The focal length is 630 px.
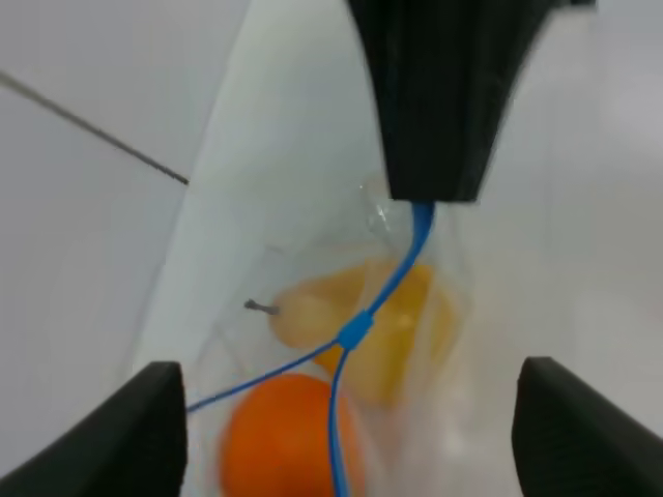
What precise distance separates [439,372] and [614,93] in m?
0.19

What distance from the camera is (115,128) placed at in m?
0.45

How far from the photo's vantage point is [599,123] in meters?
0.36

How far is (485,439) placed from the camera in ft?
1.10

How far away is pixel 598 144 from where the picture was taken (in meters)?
0.36

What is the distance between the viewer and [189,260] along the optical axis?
485 millimetres

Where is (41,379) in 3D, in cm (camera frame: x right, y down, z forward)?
(-18.4, 8.6, 40.6)

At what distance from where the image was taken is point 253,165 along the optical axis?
1.609 ft

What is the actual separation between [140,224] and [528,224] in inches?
10.79

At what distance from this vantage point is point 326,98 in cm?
47.7

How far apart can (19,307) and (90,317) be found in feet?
0.17

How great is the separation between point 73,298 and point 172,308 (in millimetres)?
75

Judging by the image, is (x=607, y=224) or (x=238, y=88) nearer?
(x=607, y=224)

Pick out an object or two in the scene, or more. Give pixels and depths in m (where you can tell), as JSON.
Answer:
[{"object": "blue slider", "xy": [354, 331]}, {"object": "bag", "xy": [312, 312], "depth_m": 0.411}, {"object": "blue zipper strip", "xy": [409, 260]}]

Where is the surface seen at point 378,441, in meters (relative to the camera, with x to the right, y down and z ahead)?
(0.028, 0.113, 0.363)

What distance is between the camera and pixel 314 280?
0.42 meters

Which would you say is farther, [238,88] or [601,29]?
[238,88]
